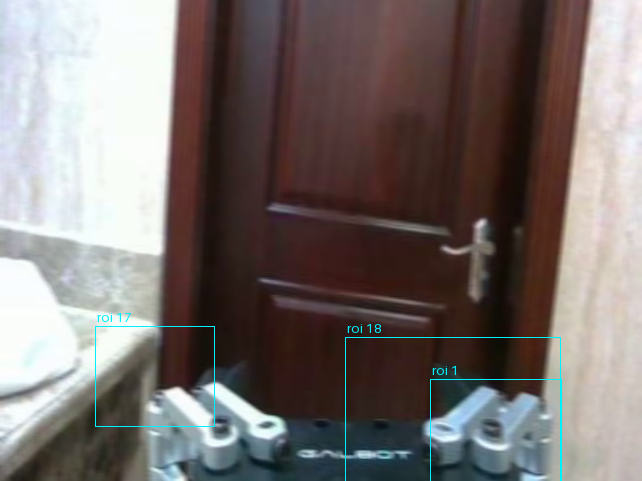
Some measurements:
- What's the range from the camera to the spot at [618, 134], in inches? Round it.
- about 30 in
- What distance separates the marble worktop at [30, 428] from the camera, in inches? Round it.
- about 18 in
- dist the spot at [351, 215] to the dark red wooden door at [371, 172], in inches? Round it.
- about 3 in
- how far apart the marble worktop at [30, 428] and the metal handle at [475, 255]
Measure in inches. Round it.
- about 31 in
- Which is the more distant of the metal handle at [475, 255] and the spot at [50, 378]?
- the metal handle at [475, 255]
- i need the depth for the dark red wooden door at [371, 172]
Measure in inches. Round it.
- about 34 in
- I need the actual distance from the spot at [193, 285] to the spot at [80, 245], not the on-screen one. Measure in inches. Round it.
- about 9 in
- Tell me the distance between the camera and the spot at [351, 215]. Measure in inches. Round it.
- about 34 in
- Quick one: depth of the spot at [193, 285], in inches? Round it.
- about 31 in
